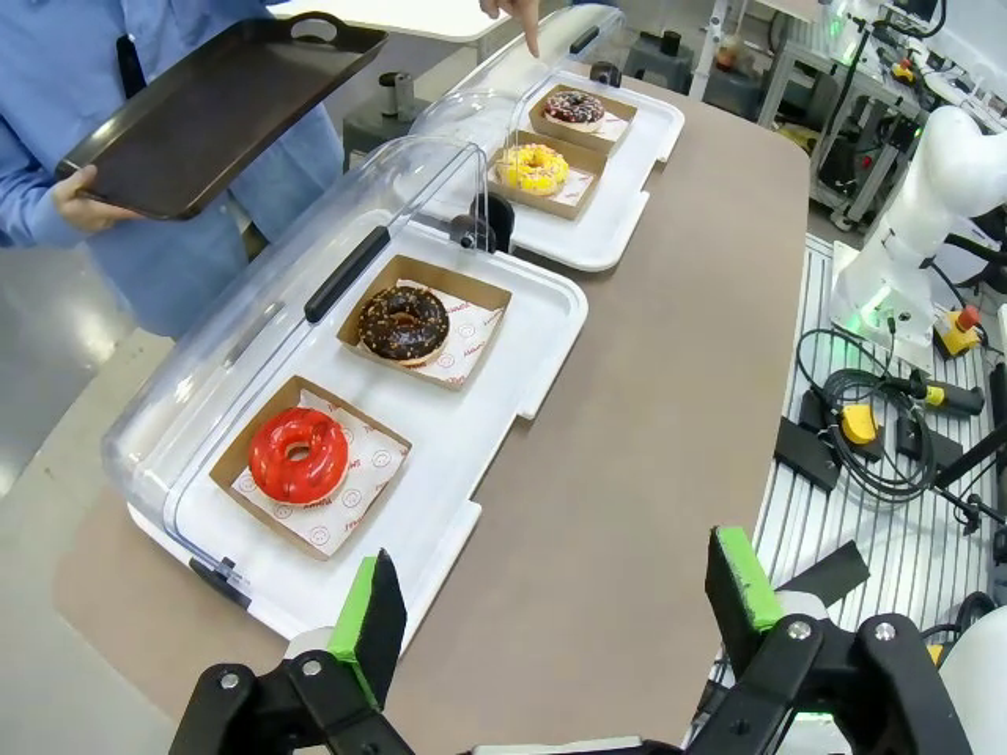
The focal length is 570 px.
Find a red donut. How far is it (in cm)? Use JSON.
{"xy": [299, 452], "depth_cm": 50.1}
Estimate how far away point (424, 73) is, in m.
2.392
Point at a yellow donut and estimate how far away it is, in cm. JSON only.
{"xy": [531, 169], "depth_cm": 71.8}
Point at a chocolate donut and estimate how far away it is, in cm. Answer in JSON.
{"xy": [403, 321], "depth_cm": 57.4}
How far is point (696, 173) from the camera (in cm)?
80.3
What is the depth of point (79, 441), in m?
1.412
